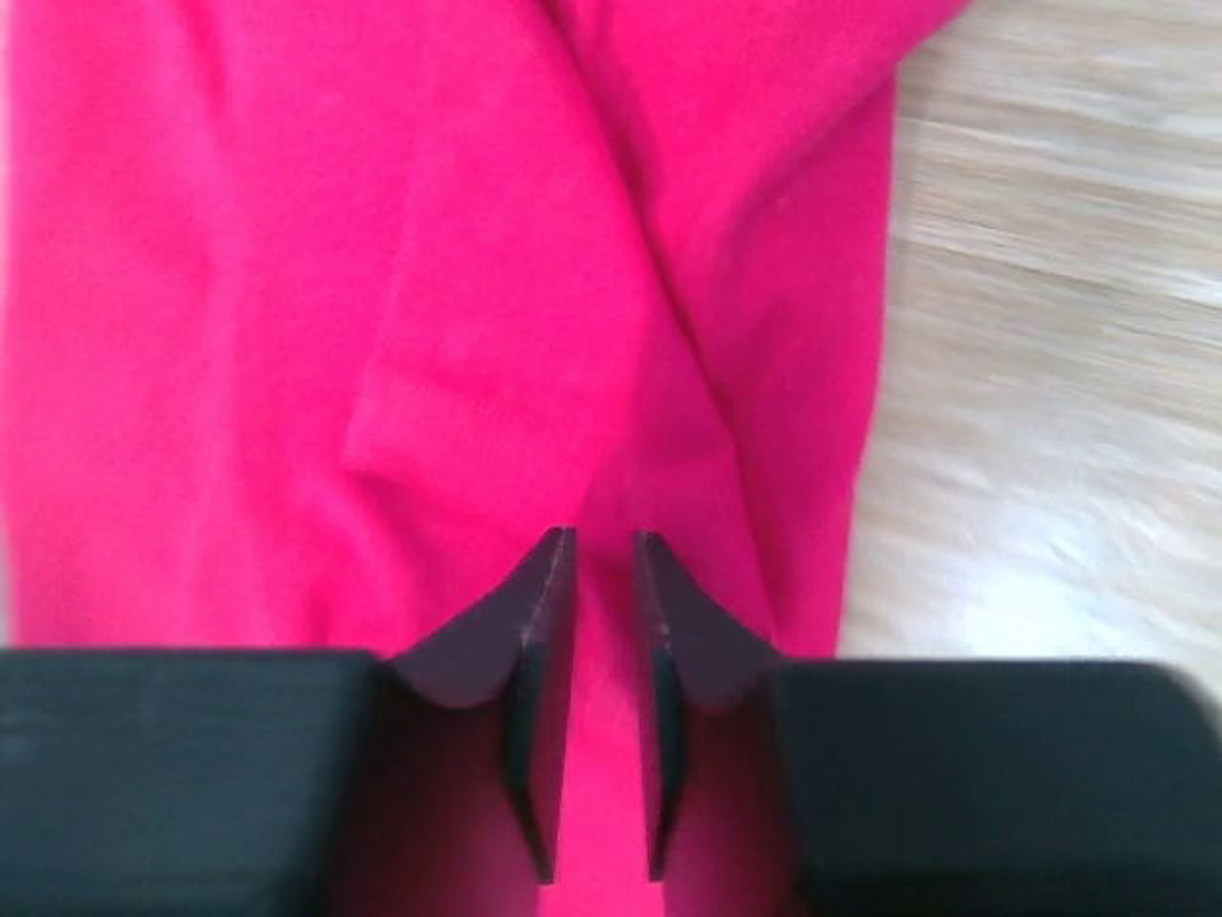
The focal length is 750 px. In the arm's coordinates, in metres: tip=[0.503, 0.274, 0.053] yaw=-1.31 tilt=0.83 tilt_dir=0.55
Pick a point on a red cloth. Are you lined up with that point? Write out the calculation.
Red cloth: pixel (392, 287)
Going straight down, the gripper lands at: (611, 540)
Gap right in the image ≈ -0.056 m
Gap up in the image ≈ 0.055 m
Image right, in the arm's axes = (cos(yaw), sin(yaw)) = (cos(-1.31), sin(-1.31)) = (0.258, -0.966)
Image up, in the arm's axes = (-sin(yaw), cos(yaw)) = (0.966, 0.258)
Move = gap right × image right + gap up × image up = -0.056 × (0.258, -0.966) + 0.055 × (0.966, 0.258) = (0.039, 0.068) m
Goal = tip + move = (0.503, 0.274) + (0.039, 0.068) = (0.542, 0.342) m
Length of the move = √(0.039² + 0.068²) = 0.078 m
Lined up (within 0.02 m)? 0.078 ≥ 0.02, so no
